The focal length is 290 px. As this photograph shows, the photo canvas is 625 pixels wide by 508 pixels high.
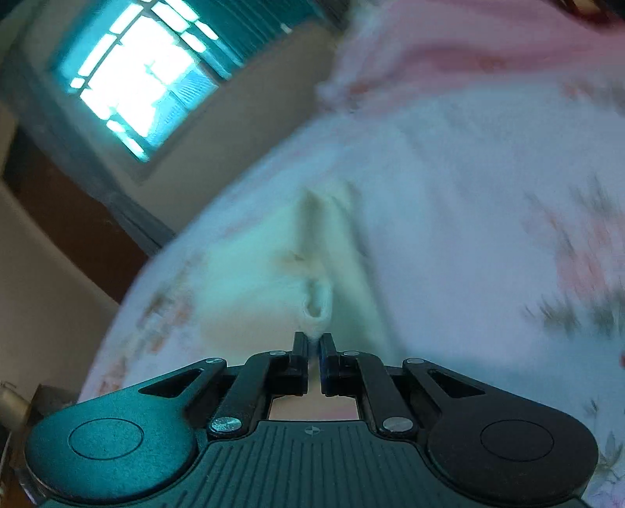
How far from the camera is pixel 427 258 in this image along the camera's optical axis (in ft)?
0.645

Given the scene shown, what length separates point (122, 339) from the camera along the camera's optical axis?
717 mm

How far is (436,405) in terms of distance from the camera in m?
0.062

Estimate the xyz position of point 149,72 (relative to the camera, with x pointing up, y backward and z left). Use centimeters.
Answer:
(131.3, -137.4, 108.8)

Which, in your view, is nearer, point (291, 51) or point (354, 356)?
point (354, 356)

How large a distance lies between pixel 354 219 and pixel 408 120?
205 mm

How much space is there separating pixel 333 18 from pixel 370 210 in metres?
1.503

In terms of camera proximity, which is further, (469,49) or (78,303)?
(78,303)

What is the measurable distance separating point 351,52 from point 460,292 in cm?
63.3

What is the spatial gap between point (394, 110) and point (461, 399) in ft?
1.599

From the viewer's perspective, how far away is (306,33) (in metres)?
1.237

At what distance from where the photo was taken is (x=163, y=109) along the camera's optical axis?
1.542 meters

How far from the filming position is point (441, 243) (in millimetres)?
196

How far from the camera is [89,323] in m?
2.000

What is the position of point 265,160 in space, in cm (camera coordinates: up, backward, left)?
(36.1, -90.4, 15.6)

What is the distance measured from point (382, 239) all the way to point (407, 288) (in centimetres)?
6.3

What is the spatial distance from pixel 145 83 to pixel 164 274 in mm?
1556

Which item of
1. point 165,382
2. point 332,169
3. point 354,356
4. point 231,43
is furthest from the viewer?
point 231,43

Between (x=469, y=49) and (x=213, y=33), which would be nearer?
(x=469, y=49)

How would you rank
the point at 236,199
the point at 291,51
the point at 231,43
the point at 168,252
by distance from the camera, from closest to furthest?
the point at 236,199
the point at 168,252
the point at 291,51
the point at 231,43

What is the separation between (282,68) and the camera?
1.361m

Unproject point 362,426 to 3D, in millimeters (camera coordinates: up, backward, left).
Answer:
(-34, -57, -11)

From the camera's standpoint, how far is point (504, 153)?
8.08 inches
